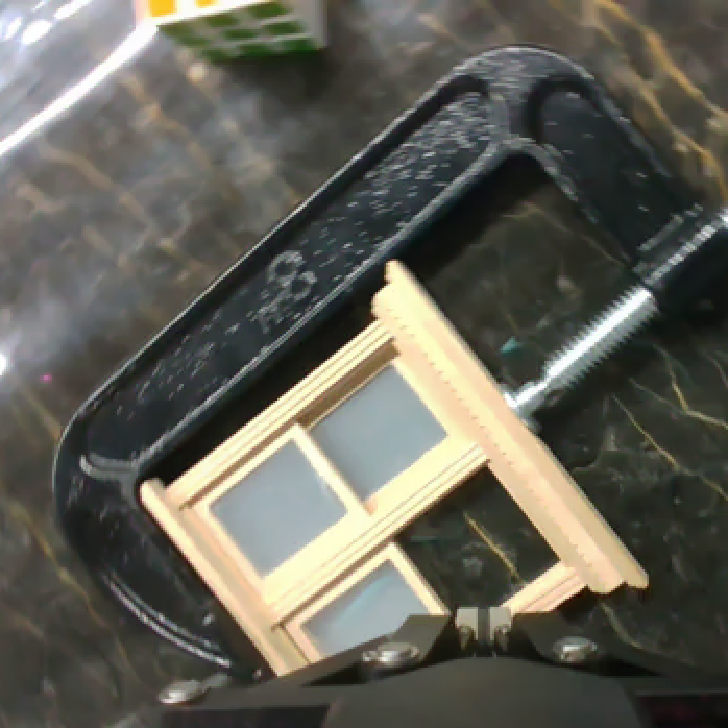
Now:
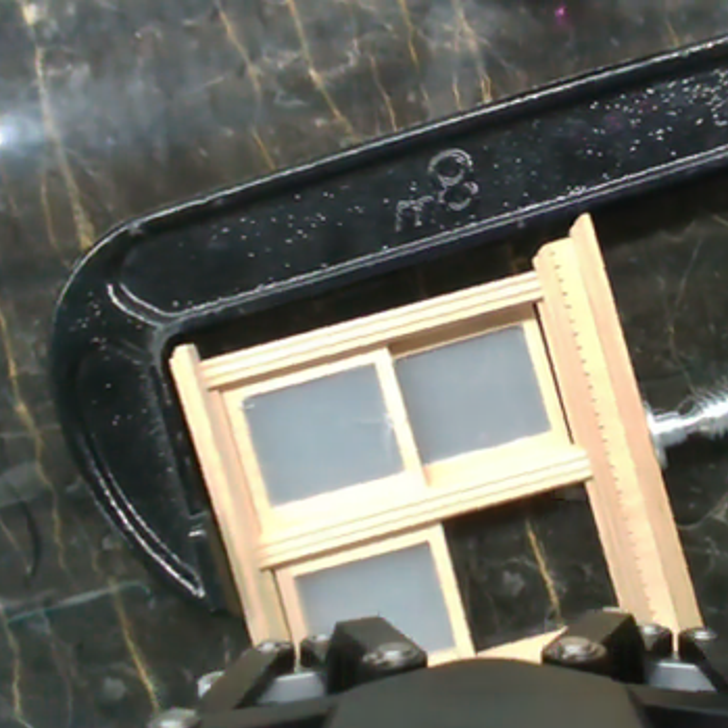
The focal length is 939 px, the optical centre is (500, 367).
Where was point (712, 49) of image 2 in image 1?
[437, 93]
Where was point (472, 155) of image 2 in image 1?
[298, 251]
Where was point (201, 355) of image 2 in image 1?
[164, 484]
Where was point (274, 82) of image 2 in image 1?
[139, 261]
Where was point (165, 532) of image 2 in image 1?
[192, 627]
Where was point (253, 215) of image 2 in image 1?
[161, 366]
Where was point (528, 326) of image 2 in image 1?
[397, 362]
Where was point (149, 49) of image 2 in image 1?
[44, 276]
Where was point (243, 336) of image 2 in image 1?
[190, 458]
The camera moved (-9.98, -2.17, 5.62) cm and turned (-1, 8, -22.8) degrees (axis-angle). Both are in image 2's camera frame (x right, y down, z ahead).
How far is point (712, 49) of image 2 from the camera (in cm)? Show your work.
Match in image 1: (437, 93)
Lens distortion: small
Without the rotation = (437, 93) rotated by (1, -8, 22.8) degrees = (423, 43)
Parallax in x = 423 − 712 = -289 px
Pixels from centre = 423 − 500 = -77 px
Depth = (focal length × move right − pixels from centre × move ahead) ÷ parallax = (939 × (-9.98) − (-77) × 5.62) ÷ (-289) = (-9371.22 − (-432.74)) ÷ (-289) = -8938.48 ÷ (-289) = 30.9 cm
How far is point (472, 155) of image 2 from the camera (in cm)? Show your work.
Match in image 1: (298, 251)
Lens distortion: small
Without the rotation = (298, 251) rotated by (1, -8, 22.8) degrees = (226, 132)
Parallax in x = 226 − 472 = -246 px
Pixels from centre = 226 − 500 = -274 px
Depth = (focal length × move right − pixels from centre × move ahead) ÷ parallax = (939 × (-9.98) − (-274) × 5.62) ÷ (-246) = (-9371.22 − (-1539.88)) ÷ (-246) = -7831.34 ÷ (-246) = 31.8 cm
